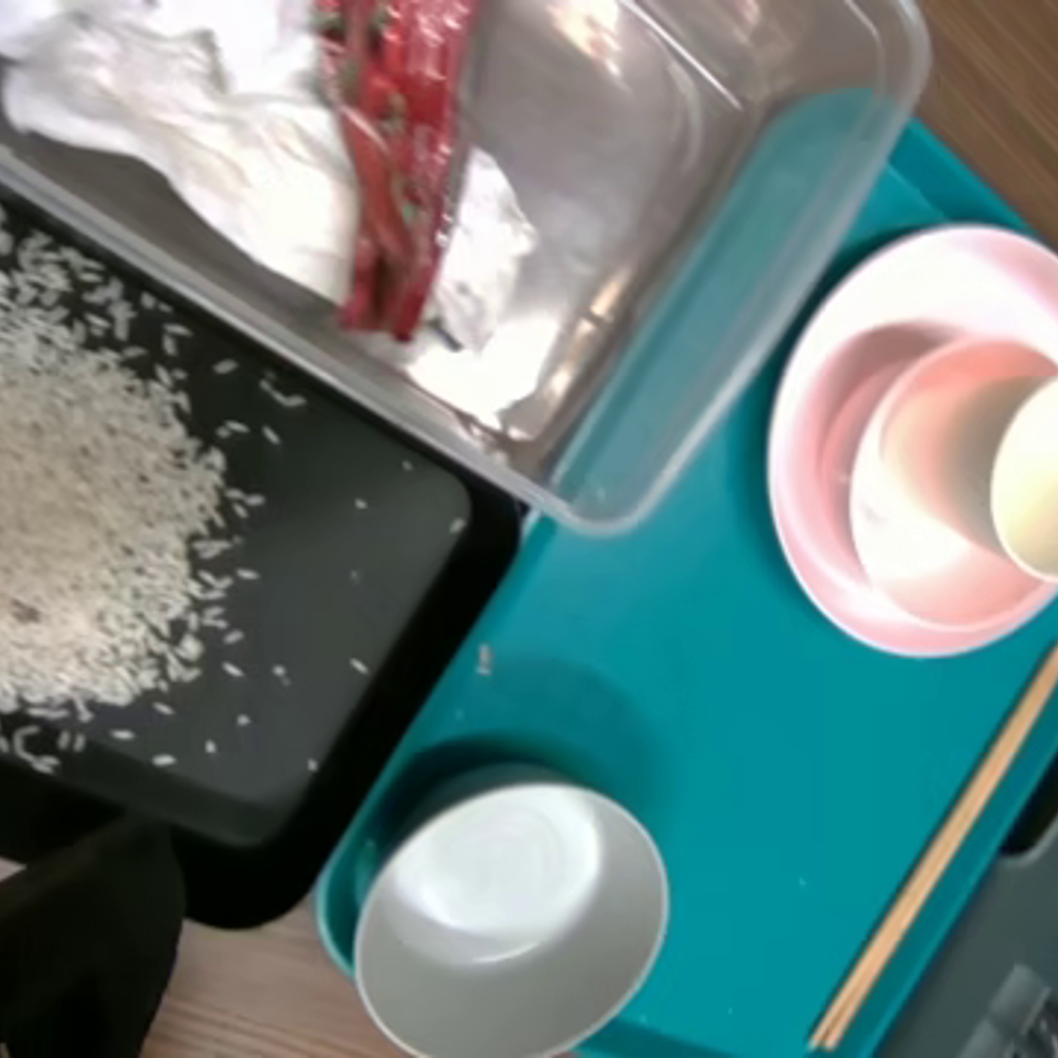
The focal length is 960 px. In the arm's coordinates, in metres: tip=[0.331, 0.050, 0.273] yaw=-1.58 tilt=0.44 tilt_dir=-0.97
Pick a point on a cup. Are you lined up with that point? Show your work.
Cup: at (1021, 451)
Going straight down, the gripper lands at: (365, 471)
Error right in the picture ≈ 0.216 m
Error up in the picture ≈ 0.013 m
Picture right, in the arm's axes = (cos(yaw), sin(yaw)) = (cos(-1.58), sin(-1.58)) = (-0.009, -1.000)
Picture up, in the arm's axes = (-sin(yaw), cos(yaw)) = (1.000, -0.009)
Move = error right * picture right + error up * picture up = 0.216 * (-0.009, -1.000) + 0.013 * (1.000, -0.009) = (0.011, -0.216) m
New position = tip + move = (0.331, 0.050) + (0.011, -0.216) = (0.342, -0.166) m
Length of the move = sqrt(0.011^2 + (-0.216)^2) = 0.216 m
Lined up (within 0.02 m)? 0.216 >= 0.02, so no
